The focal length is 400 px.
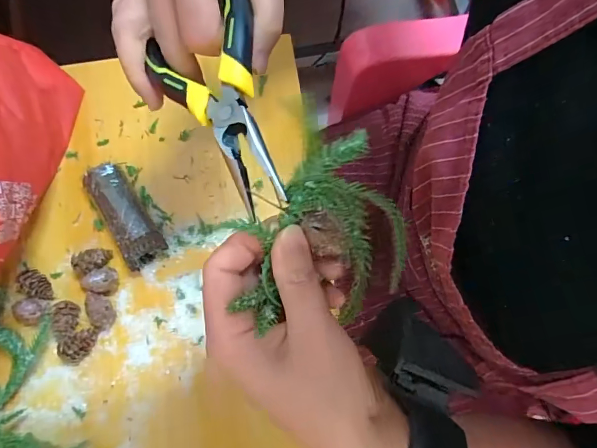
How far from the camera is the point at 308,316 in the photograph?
0.583 ft

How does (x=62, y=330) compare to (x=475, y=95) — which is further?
(x=62, y=330)

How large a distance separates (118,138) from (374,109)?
308mm

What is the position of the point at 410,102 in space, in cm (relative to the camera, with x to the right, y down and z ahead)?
(13.5, -14.7, 48.1)

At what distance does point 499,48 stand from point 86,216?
38.5cm

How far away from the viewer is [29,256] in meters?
0.394

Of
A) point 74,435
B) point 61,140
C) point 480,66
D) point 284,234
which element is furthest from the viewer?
point 61,140

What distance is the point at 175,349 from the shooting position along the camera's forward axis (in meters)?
0.370

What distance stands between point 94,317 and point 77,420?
3.64 inches

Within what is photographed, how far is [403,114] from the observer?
1.556 feet

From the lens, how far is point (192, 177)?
40.9 centimetres

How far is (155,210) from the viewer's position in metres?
0.403

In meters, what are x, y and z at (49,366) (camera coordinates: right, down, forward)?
(-0.231, 0.131, 0.370)

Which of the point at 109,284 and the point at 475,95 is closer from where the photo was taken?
the point at 475,95

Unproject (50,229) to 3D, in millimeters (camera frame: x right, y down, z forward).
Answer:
(-252, 5, 406)

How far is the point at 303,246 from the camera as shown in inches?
7.09

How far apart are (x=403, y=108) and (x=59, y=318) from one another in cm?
42.5

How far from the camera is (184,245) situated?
0.391 m

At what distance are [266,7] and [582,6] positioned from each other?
0.496 feet

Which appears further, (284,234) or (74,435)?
(74,435)

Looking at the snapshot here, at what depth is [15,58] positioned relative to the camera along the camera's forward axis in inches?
15.57

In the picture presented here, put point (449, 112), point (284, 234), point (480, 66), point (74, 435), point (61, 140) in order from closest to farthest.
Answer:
point (284, 234)
point (480, 66)
point (449, 112)
point (74, 435)
point (61, 140)

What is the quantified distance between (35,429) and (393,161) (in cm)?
43.8
